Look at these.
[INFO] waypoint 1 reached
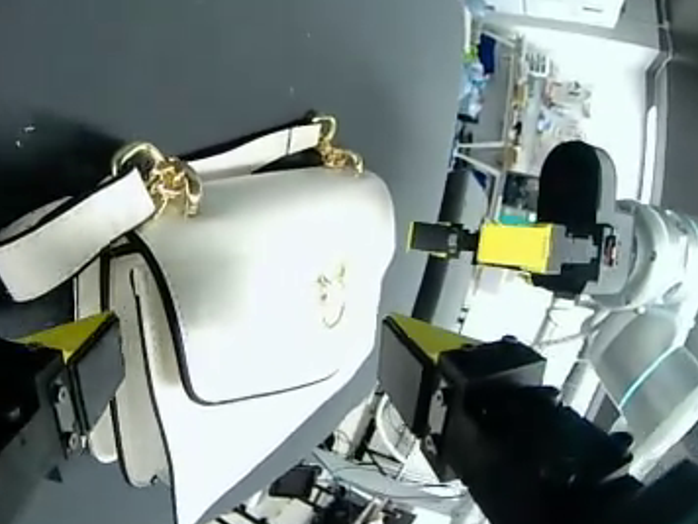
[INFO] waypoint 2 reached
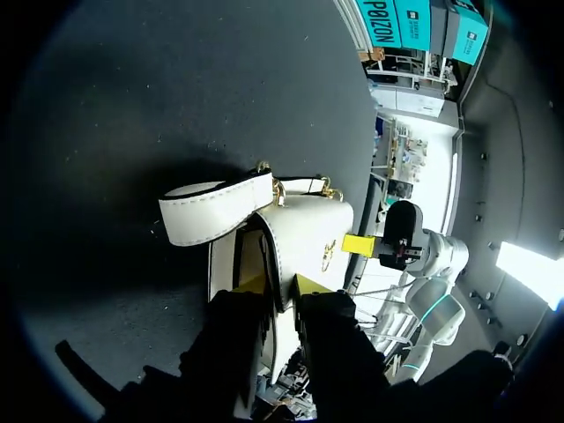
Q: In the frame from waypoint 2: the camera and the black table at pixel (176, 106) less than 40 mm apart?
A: No
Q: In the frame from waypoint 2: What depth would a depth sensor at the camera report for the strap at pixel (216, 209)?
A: Close to 72 mm.
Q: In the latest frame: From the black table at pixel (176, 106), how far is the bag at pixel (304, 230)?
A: My estimate is 111 mm.
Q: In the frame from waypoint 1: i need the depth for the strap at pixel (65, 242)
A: Close to 93 mm.
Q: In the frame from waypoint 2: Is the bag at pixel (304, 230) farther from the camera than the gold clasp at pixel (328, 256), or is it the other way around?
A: I'd go with the gold clasp.
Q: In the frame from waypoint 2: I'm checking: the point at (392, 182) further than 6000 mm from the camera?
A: No
